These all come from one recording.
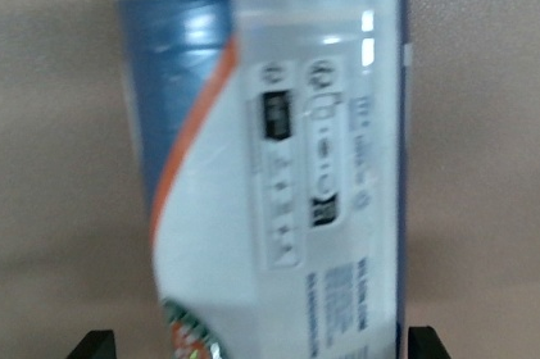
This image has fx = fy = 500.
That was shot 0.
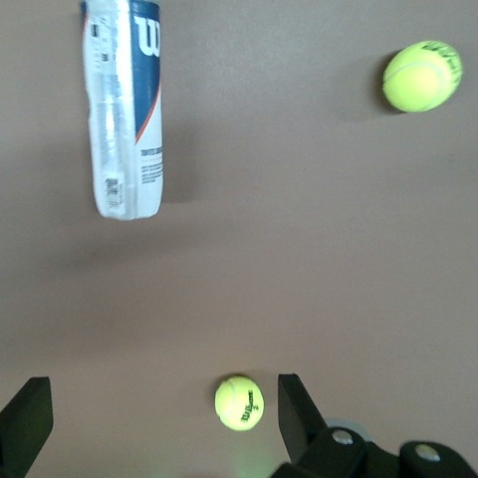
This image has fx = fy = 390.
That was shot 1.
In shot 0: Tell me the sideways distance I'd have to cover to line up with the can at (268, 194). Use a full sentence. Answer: To be in line with the can at (268, 194), the fingertips should slide 4 mm right.
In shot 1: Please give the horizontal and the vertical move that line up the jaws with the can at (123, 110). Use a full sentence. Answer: Centering the claw on the can at (123, 110) means moving it 46 mm left and 153 mm up.
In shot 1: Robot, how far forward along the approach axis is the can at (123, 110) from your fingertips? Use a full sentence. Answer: The can at (123, 110) lies ahead of the gripper tips, along the gripper axis, by 191 mm.
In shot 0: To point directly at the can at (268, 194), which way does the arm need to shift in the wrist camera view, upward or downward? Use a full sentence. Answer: For pointing at the can at (268, 194), the required shift in the wrist image is up.
